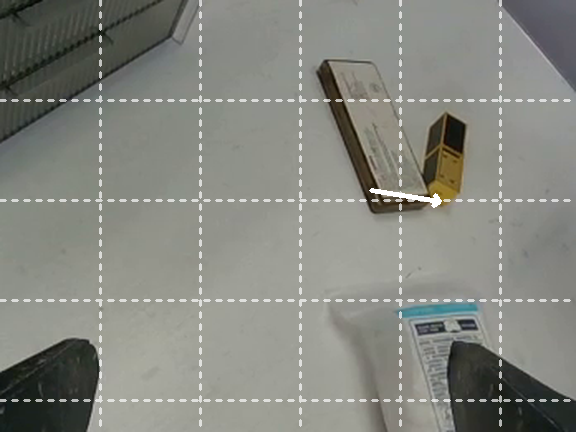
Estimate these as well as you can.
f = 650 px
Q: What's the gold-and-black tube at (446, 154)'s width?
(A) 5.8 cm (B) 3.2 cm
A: B
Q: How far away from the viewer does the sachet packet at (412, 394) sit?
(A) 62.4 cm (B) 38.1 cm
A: B
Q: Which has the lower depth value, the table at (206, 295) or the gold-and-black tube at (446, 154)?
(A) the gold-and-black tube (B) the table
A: B
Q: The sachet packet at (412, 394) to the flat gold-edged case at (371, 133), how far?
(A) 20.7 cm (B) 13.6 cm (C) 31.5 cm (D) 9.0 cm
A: A
